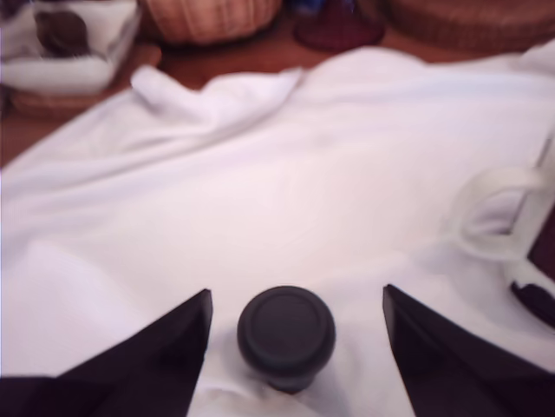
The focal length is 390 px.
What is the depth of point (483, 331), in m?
0.17
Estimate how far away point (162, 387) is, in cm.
9.4
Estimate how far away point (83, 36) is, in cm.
31.9
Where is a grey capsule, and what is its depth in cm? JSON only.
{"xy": [286, 337], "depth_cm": 14.2}
